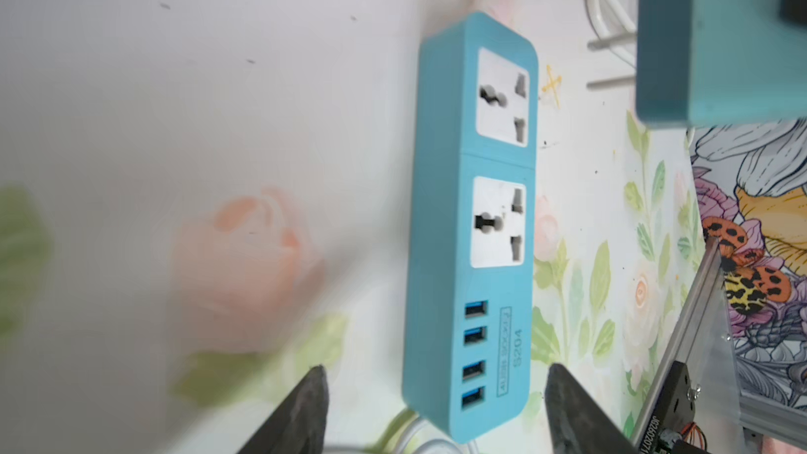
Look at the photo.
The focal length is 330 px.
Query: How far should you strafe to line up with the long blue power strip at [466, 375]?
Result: 1.0 cm right
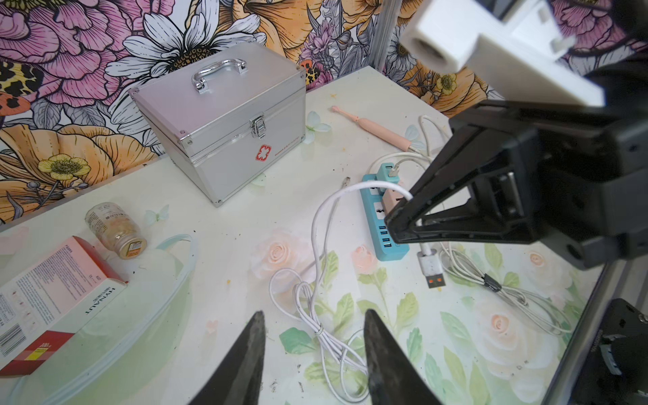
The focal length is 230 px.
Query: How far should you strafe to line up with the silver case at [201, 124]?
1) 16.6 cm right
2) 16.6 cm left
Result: 2
